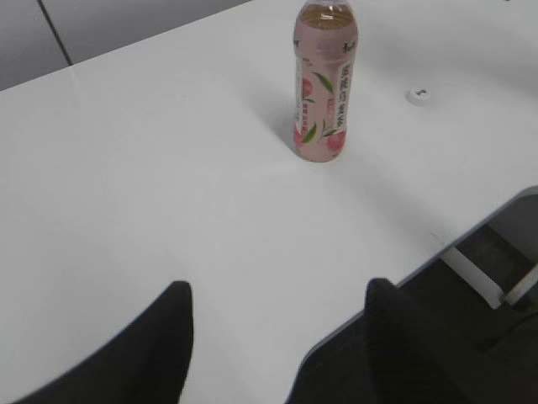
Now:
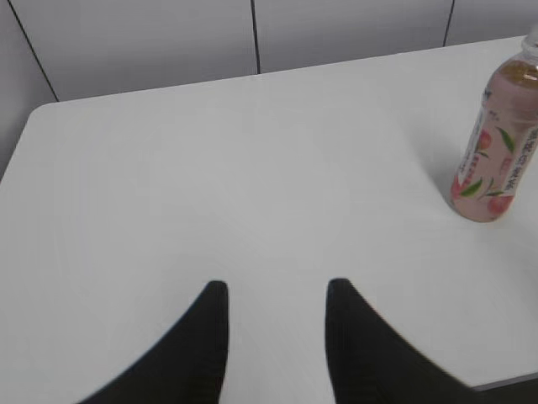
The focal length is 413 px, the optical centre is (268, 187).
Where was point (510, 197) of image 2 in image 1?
[343, 132]
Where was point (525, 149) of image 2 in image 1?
[342, 86]
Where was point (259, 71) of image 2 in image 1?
[70, 62]
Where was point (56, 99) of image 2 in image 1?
out of view
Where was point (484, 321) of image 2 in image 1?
[351, 250]
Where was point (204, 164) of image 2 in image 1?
[32, 186]
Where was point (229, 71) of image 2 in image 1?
[34, 71]
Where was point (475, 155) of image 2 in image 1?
[303, 102]
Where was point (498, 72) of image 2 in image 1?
[300, 19]
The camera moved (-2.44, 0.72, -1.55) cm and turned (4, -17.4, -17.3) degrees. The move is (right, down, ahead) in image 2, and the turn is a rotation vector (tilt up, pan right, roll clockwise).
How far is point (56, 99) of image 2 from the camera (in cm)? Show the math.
Match in image 1: out of view, so can't triangulate
Depth by eye ~ 82.0 cm
